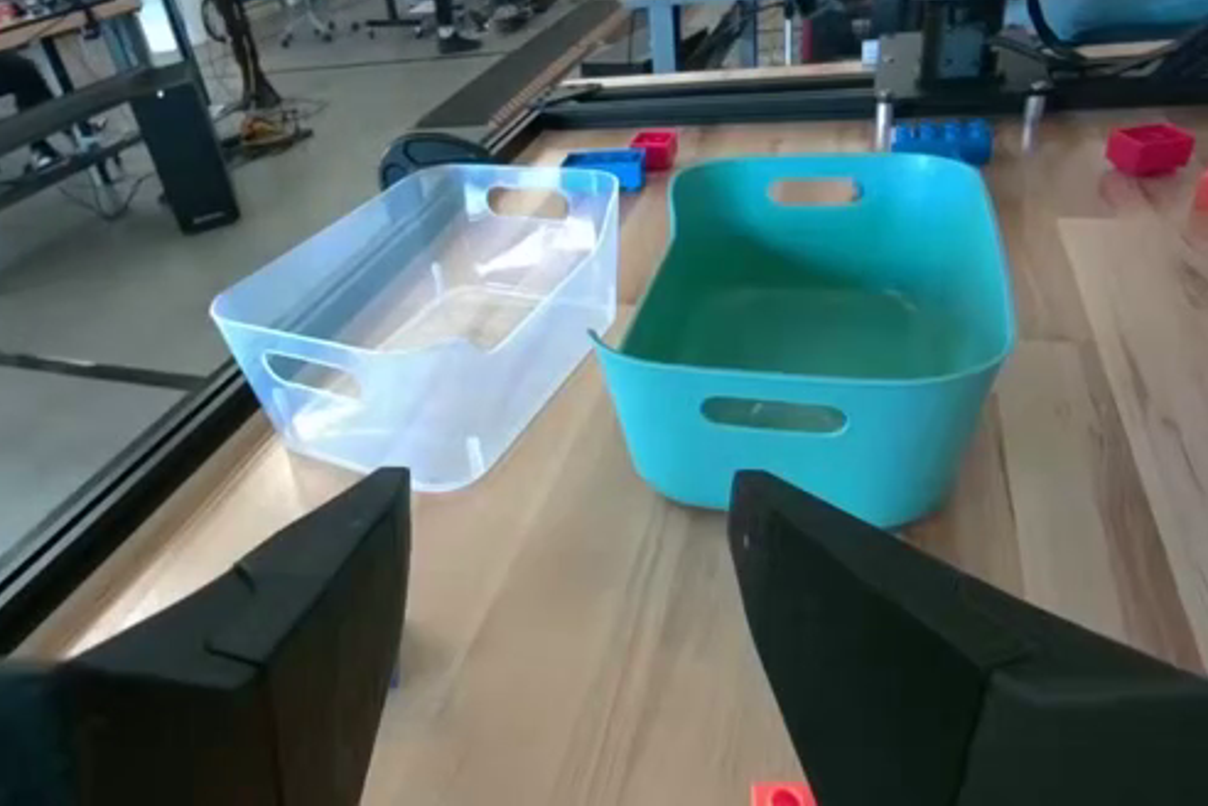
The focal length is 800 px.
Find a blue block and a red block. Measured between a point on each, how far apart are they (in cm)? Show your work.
Blue block: pixel (958, 141), depth ≈ 55.7 cm
Red block: pixel (1150, 151), depth ≈ 48.4 cm
Gap across the image ≈ 8.2 cm
Depth gap = 55.7 − 48.4 = 7.3 cm
Total distance = √(gap across the image² + depth gap²) = √(8.2² + 7.3²) = 11.0 cm
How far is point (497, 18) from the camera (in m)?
4.946
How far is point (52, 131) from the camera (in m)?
3.138
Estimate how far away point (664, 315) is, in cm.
39.3
